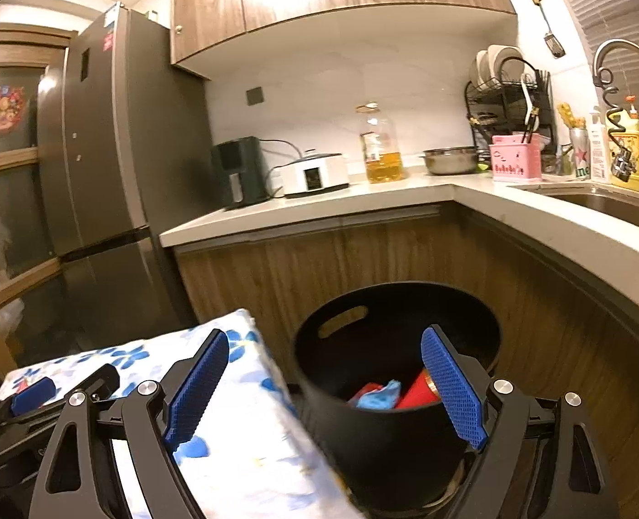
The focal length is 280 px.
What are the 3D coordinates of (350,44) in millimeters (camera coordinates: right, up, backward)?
(148, 1061, -1060)

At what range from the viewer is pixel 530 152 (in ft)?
1.75

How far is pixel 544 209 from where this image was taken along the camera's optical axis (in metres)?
0.28

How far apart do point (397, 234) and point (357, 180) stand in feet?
1.70

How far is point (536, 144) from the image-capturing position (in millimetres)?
531

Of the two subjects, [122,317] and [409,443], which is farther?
[122,317]

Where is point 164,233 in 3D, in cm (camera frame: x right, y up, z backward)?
(-56.4, 9.3, -89.1)

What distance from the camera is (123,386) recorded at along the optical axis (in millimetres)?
326

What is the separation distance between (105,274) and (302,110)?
3.764ft

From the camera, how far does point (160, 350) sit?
446mm

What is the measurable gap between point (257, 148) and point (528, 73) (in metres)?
1.23

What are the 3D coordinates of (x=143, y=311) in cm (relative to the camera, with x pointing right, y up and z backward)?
(-65.8, -19.4, -87.3)

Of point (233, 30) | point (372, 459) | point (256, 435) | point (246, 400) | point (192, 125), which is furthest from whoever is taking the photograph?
point (192, 125)

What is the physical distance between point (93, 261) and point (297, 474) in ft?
3.63

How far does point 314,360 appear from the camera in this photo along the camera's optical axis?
332 millimetres

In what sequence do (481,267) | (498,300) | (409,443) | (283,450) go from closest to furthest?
(409,443) < (283,450) < (498,300) < (481,267)

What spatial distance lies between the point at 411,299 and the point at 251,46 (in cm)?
122.4

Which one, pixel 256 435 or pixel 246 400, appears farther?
pixel 246 400

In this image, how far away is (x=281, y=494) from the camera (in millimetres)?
181

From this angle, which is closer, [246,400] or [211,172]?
[246,400]

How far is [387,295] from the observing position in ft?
1.25

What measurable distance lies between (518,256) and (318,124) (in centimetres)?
109.5

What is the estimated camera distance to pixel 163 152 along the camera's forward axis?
0.91 meters
